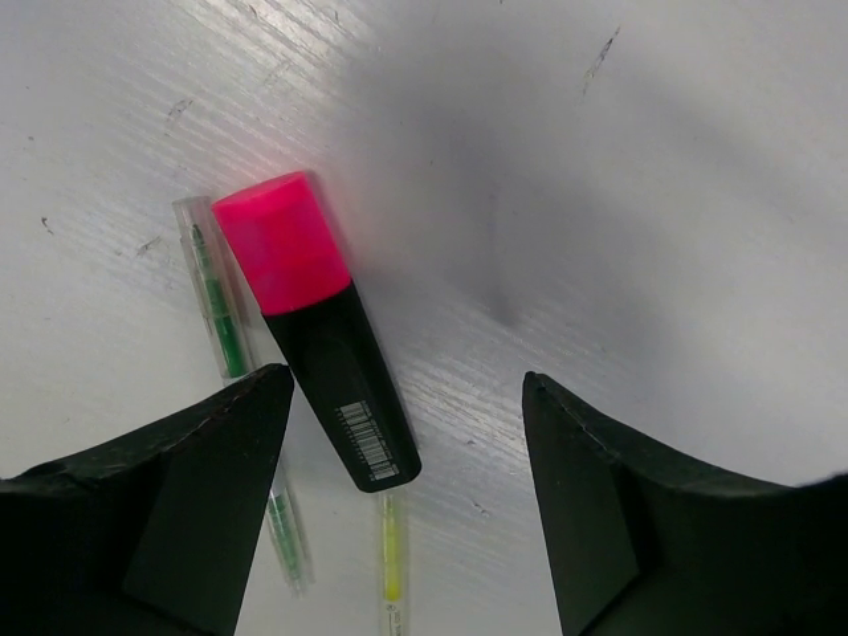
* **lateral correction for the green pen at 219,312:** left
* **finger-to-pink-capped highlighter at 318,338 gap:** 2.7 centimeters
